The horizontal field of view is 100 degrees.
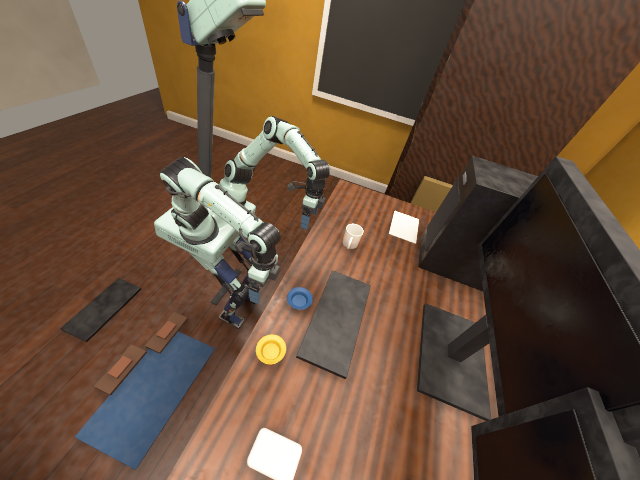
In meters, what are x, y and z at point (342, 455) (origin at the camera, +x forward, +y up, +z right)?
(0.750, -0.605, 0.063)

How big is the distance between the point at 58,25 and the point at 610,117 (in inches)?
225.88

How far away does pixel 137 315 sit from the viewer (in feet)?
5.562

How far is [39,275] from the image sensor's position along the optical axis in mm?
1766

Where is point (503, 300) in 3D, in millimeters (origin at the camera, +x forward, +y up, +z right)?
(771, -175, 529)

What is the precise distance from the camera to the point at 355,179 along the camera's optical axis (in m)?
3.146

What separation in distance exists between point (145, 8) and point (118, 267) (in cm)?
274.9

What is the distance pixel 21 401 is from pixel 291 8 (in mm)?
3250

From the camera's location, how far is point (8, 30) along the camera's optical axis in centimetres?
282.0

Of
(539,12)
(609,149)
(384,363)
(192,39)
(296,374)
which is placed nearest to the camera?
(192,39)

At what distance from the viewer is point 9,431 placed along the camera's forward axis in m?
1.236

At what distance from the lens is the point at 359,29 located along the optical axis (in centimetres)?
224.9

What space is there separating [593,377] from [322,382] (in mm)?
661

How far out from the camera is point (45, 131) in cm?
285.3

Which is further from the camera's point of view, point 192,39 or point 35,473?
point 35,473

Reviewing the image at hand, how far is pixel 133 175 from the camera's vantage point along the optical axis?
2.607 m

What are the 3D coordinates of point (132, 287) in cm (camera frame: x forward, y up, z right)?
(179.5, -31.9, -125.9)

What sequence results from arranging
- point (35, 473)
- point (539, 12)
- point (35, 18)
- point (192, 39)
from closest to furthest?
point (192, 39) < point (35, 473) < point (539, 12) < point (35, 18)

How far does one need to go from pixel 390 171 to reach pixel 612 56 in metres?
1.833

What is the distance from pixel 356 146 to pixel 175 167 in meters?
2.527

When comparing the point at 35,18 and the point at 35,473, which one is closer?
the point at 35,473

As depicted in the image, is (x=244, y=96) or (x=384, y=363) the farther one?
(x=244, y=96)

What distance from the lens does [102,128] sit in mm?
3075
